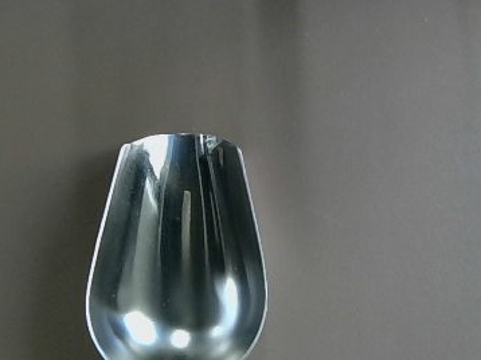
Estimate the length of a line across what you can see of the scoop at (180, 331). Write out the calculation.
True size ≈ 9.1 cm
Edge pixels: (89, 331), (261, 331)
Size in pixels = 261 - 89 = 172 px
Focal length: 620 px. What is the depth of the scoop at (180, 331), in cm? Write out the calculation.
Distance = focal length · true size / size in pixels = 620 · 9.1 / 172 = 32.8 cm
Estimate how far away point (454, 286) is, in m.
0.370
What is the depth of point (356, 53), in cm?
37.7
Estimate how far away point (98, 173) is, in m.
0.374
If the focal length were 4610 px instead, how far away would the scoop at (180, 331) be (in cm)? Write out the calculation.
Distance = focal length · true size / size in pixels = 4610 · 9.1 / 172 = 243.9 cm
